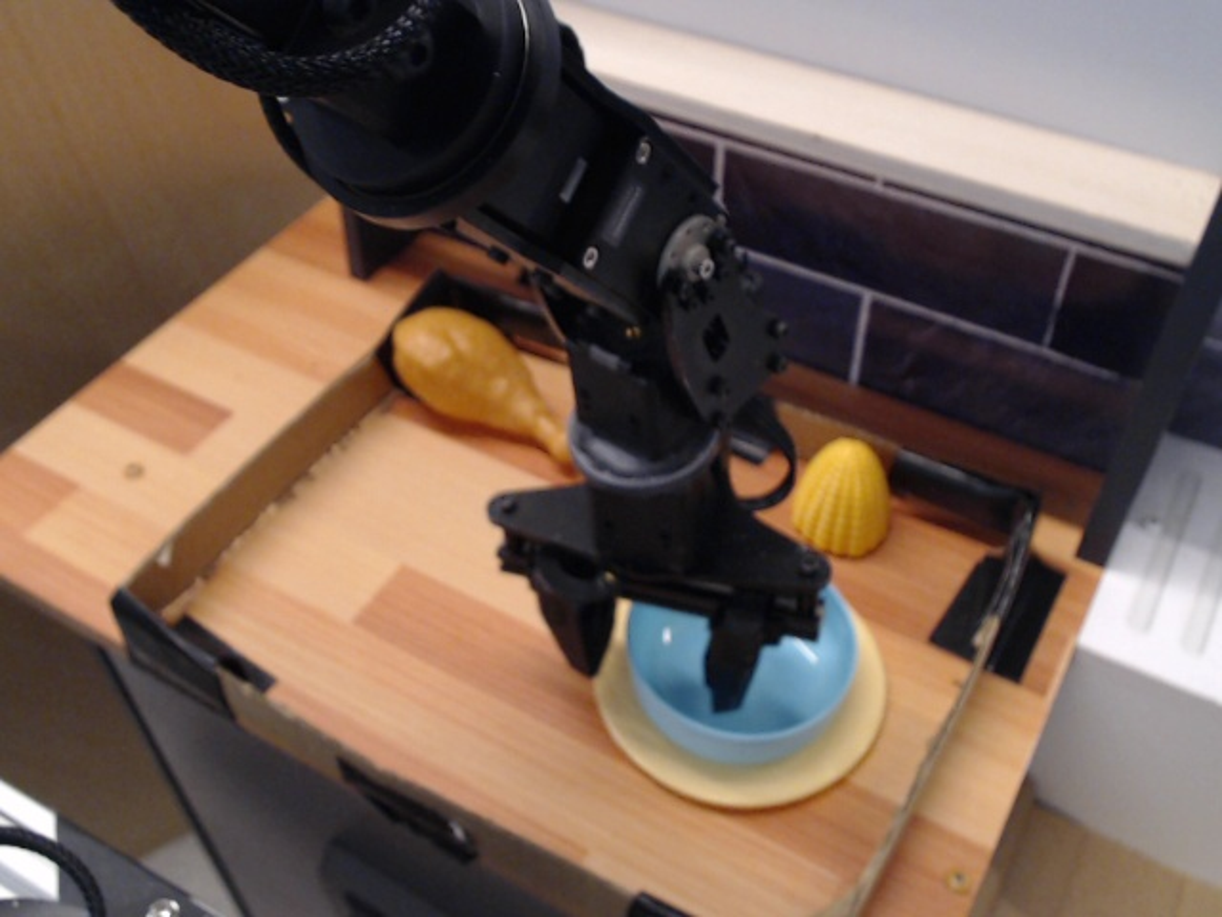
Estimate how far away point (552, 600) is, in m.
0.352
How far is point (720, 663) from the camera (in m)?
0.347
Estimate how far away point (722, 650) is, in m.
0.342
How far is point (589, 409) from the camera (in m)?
0.295
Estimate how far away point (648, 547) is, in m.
0.322
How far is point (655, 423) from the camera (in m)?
0.281
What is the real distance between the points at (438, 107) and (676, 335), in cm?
9.1
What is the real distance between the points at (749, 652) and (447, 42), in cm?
21.4
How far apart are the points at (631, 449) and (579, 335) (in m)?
0.033
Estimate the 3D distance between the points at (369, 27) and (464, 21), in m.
0.018
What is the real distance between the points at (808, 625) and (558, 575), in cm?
7.5
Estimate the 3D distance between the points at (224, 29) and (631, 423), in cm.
15.6
